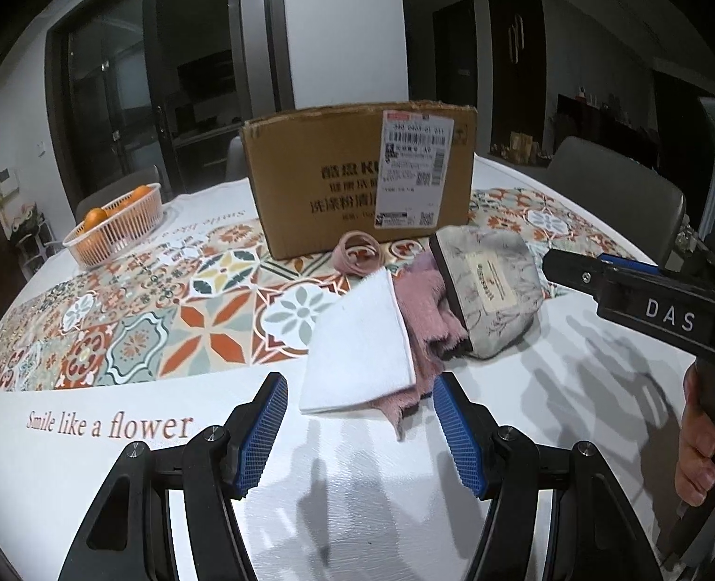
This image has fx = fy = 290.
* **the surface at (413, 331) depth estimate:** 0.158 meters
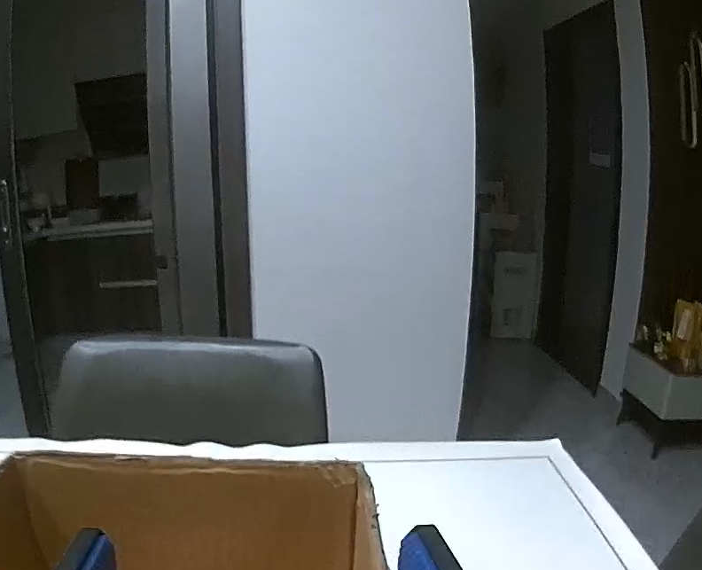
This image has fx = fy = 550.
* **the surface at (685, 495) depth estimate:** 1.751 meters
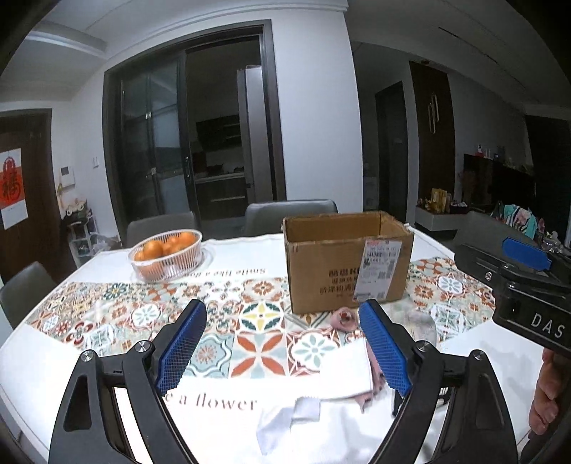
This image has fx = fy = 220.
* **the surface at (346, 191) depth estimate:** 1.574 meters
